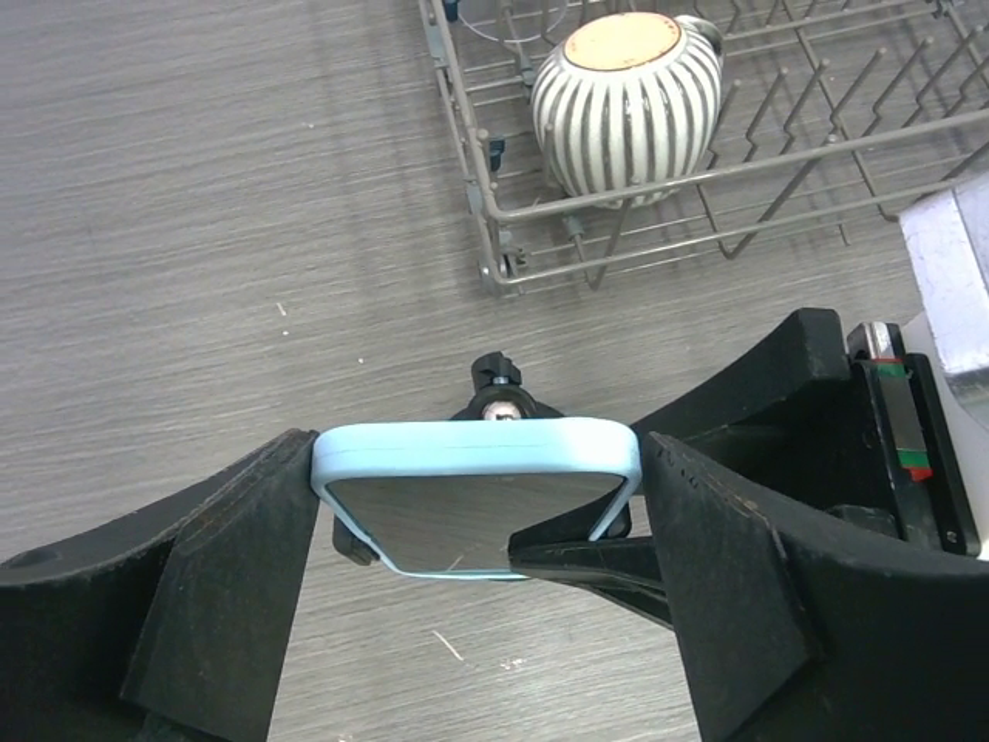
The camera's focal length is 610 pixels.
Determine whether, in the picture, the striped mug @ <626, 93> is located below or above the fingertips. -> Above.
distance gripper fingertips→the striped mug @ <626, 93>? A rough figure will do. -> ~0.22 m.
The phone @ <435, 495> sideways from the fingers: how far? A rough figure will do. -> Left: 0.01 m.
